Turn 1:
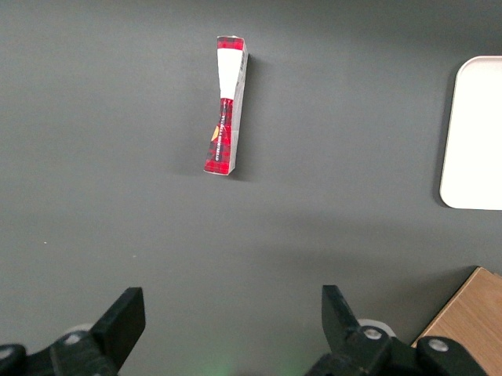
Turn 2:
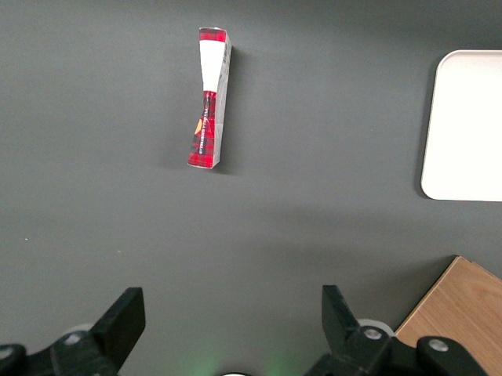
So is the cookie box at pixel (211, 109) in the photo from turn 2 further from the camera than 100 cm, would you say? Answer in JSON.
{"answer": false}
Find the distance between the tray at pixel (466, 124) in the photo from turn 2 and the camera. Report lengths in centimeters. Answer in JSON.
{"answer_cm": 55.3}
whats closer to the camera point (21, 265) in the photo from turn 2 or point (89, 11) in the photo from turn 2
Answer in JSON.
{"answer": "point (89, 11) in the photo from turn 2"}
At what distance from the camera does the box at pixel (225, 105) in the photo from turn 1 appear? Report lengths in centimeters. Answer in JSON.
{"answer_cm": 46.8}
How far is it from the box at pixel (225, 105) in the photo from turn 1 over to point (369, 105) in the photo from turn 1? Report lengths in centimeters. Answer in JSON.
{"answer_cm": 26.7}
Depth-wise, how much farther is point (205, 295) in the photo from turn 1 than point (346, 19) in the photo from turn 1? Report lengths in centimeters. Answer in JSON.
{"answer_cm": 11.7}
